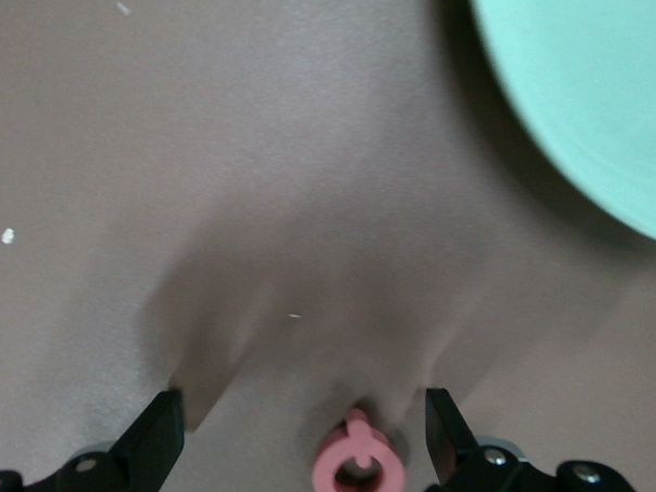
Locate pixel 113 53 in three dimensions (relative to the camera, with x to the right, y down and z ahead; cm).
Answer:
(-6.7, -6.0, 13.0)

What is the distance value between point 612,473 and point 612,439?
7.8 centimetres

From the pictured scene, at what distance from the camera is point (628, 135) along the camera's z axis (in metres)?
0.134

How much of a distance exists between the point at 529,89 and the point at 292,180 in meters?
0.076

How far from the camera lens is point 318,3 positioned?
13.0 centimetres

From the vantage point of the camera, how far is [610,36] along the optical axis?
0.131 metres

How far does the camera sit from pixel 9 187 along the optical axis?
0.135 m

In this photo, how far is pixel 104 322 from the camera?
5.60 inches

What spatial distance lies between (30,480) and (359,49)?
0.619 ft

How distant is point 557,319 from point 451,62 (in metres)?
0.096

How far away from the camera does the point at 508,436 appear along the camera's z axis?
0.154m

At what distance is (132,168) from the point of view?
0.135m

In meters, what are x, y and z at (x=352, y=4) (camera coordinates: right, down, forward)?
(0.008, -0.076, 0.130)

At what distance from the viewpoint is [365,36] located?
131 mm

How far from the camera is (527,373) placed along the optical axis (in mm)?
151

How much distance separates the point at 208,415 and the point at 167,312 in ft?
0.133

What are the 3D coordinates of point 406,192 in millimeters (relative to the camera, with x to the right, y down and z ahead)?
(26, -18, 139)

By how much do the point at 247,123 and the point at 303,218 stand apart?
0.035m
